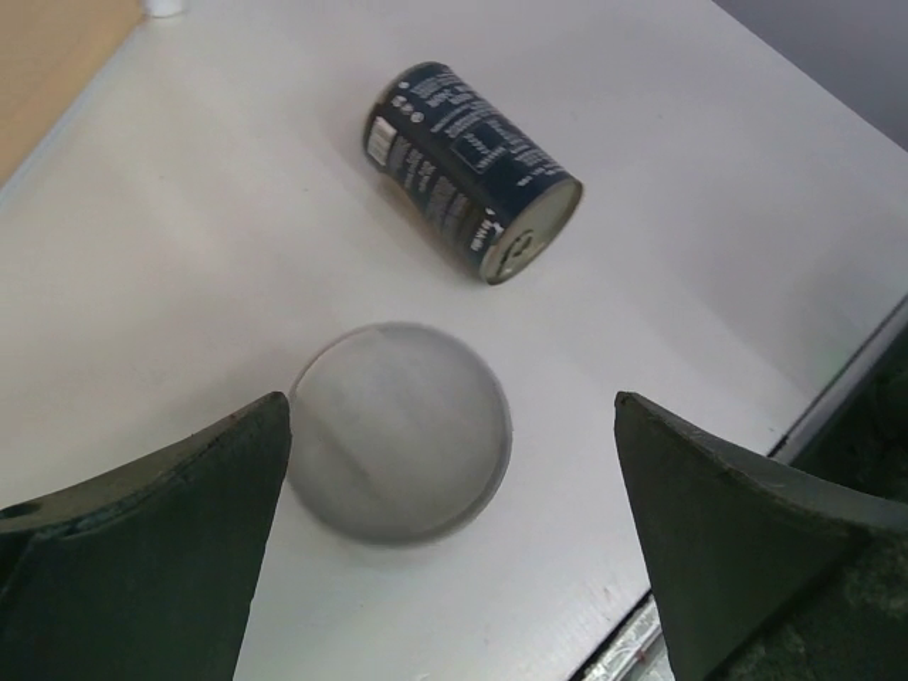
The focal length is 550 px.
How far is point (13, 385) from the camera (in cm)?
25.6
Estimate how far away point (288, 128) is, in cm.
35.6
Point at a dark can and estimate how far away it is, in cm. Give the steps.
Location: (477, 178)
Endpoints: (380, 98), (546, 244)
Span in the image = √((546 − 380)² + (244 − 98)²) = 221 px
True span ≈ 12.2 cm
Depth = focal length × true span ÷ span in the image = 550 × 12.2 ÷ 221 = 30.4 cm
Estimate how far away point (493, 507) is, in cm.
27.0
